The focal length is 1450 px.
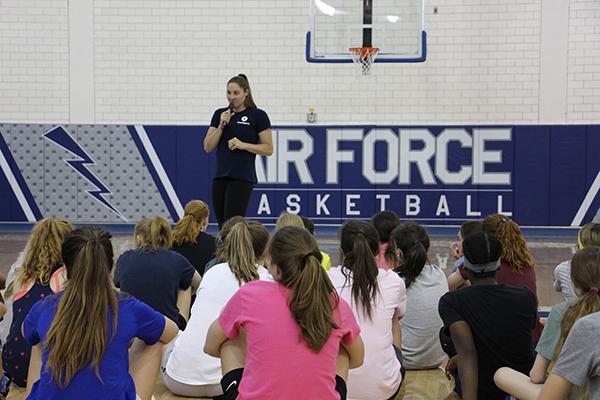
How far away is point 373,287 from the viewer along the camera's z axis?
6.61 metres

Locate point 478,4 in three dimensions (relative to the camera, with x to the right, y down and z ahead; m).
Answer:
(2.38, -2.61, 19.29)

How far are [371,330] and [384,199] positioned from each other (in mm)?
13023

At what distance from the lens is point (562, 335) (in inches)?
190

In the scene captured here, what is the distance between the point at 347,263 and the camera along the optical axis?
263 inches

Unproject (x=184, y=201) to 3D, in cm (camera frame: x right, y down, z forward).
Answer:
(-160, 2, 1998)

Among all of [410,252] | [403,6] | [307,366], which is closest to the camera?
[307,366]

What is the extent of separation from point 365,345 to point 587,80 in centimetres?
1327

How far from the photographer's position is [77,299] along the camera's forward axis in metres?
4.69

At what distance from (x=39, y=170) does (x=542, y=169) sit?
6865mm

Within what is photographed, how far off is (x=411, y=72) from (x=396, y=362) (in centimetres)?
1290

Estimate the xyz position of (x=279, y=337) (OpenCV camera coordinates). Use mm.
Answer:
(-68, 458, 4822)

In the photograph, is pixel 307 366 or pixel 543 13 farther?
pixel 543 13

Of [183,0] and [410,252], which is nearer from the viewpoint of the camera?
[410,252]

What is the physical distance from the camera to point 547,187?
19.3 metres

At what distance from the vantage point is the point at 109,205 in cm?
1998

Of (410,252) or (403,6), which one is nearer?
(410,252)

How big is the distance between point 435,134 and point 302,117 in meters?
1.84

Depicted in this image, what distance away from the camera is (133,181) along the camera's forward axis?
65.4 feet

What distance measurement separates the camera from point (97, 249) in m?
4.79

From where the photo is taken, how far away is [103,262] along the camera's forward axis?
15.7 feet

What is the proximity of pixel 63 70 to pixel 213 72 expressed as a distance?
2088 millimetres

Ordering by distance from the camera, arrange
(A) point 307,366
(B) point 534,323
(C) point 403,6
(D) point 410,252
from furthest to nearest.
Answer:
(C) point 403,6, (D) point 410,252, (B) point 534,323, (A) point 307,366
